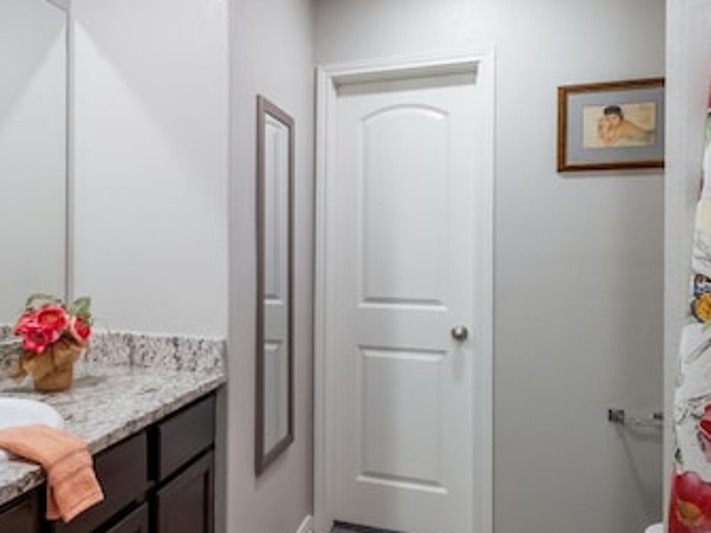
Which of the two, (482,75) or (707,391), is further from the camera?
(482,75)

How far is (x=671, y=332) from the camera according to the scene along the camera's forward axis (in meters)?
1.57

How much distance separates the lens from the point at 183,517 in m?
1.55

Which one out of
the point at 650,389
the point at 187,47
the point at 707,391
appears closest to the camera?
the point at 707,391

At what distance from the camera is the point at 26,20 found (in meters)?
1.67

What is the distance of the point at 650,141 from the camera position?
2.43 m

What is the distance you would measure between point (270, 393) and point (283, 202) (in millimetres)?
733

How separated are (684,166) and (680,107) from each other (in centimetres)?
14

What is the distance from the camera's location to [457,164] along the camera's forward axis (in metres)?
2.64

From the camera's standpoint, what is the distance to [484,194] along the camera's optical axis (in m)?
2.55

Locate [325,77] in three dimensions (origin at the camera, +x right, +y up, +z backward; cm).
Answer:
(-16, 86, -265)

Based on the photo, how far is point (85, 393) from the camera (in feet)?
4.84

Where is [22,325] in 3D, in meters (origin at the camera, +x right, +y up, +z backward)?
(-0.90, -0.16, -1.42)

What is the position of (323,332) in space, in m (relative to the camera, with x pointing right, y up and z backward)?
(-0.17, -0.30, -2.68)

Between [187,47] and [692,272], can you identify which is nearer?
[692,272]

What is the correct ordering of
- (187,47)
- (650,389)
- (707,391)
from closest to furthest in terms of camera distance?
(707,391) < (187,47) < (650,389)

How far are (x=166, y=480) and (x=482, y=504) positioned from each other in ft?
5.10

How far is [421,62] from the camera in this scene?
2573 mm

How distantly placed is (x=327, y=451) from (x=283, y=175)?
1.29m

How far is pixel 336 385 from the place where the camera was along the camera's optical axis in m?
2.74

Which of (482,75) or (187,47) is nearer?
(187,47)

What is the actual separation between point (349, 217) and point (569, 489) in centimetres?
141

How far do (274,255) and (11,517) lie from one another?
1.37m
